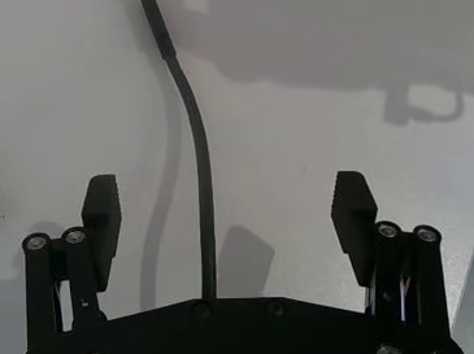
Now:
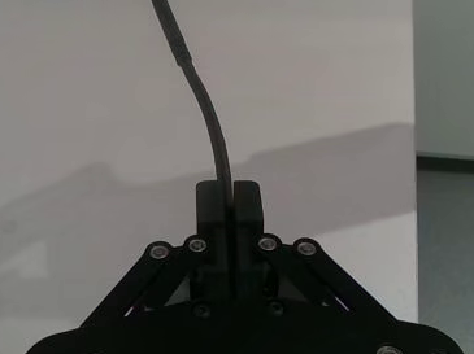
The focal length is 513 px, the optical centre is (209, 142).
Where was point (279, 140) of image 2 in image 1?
out of view
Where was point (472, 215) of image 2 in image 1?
hidden
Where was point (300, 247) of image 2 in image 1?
on the gripper
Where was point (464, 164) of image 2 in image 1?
hidden
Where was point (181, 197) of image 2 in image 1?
[257, 1]
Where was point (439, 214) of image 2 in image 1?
hidden
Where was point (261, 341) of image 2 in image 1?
on the gripper
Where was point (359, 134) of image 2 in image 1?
out of view
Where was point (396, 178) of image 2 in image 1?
out of view
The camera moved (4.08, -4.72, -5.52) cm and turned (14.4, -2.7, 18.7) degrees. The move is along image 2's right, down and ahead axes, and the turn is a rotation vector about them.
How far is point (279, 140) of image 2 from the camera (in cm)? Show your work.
Match in image 1: out of view, so can't triangulate
Estimated depth ≈ 35.4 cm
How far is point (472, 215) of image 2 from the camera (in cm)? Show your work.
Match in image 1: hidden, so can't triangulate
Estimated depth ≈ 135.3 cm
